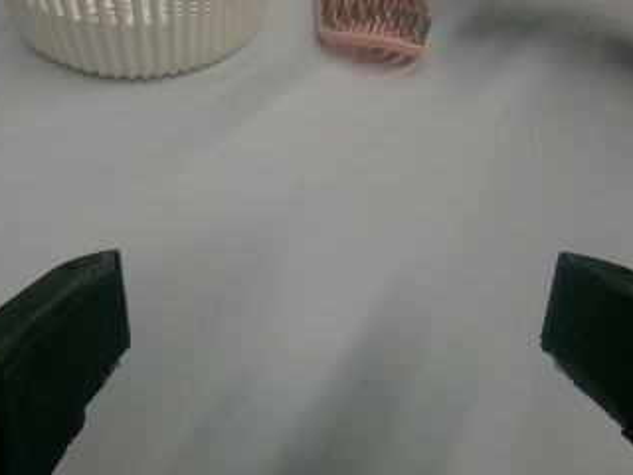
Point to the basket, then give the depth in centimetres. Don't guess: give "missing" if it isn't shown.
<137, 36>, 20.0cm
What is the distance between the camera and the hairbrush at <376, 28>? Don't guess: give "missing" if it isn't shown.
The hairbrush at <376, 28> sits about 27.9cm away.
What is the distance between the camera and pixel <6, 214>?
The depth is 16.0cm.
